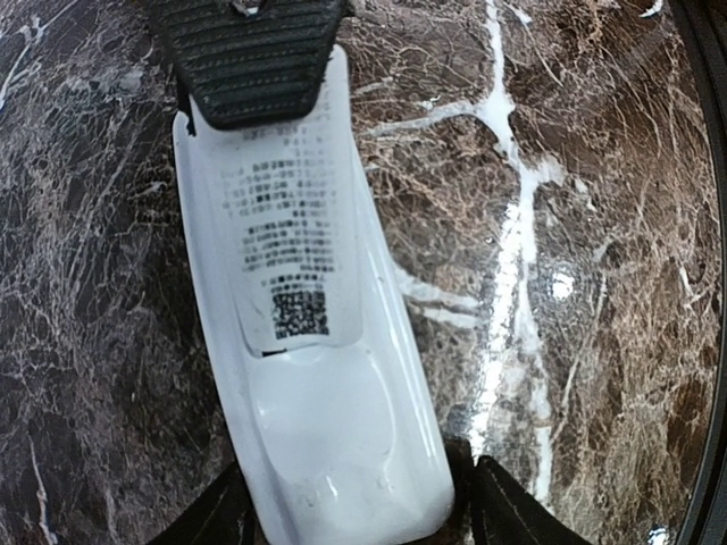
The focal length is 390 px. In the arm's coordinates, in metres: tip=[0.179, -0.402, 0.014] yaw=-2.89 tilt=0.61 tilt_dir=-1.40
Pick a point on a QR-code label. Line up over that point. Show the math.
QR-code label: at (299, 311)
Spot straight below the gripper: (363, 480)
Error right in the picture ≈ -0.012 m
Error up in the picture ≈ 0.042 m
Picture right, in the arm's axes = (cos(yaw), sin(yaw)) = (cos(-2.89), sin(-2.89)) = (-0.969, -0.249)
Picture up, in the arm's axes = (-sin(yaw), cos(yaw)) = (0.249, -0.969)
Move = error right · picture right + error up · picture up = -0.012 · (-0.969, -0.249) + 0.042 · (0.249, -0.969) = (0.022, -0.038) m
Goal = tip + move = (0.179, -0.402) + (0.022, -0.038) = (0.201, -0.440) m
Distance to move = √(0.022² + (-0.038)²) = 0.044 m
Lined up before moving (within 0.02 m)? 0.044 ≥ 0.02, so no
